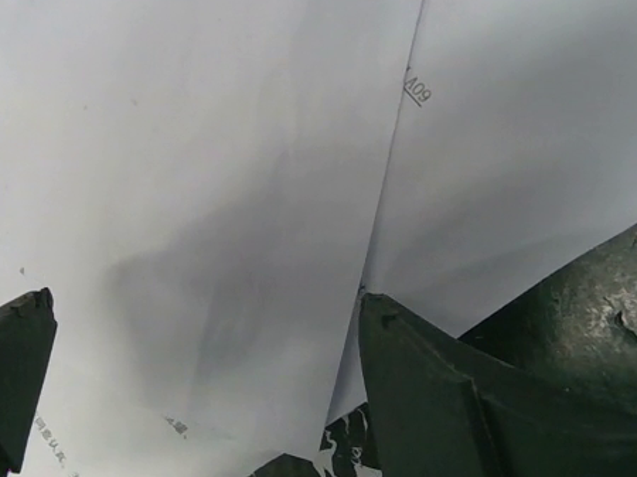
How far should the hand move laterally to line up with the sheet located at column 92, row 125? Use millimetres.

left by 32 mm

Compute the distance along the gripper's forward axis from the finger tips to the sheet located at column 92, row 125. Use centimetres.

5.6 cm

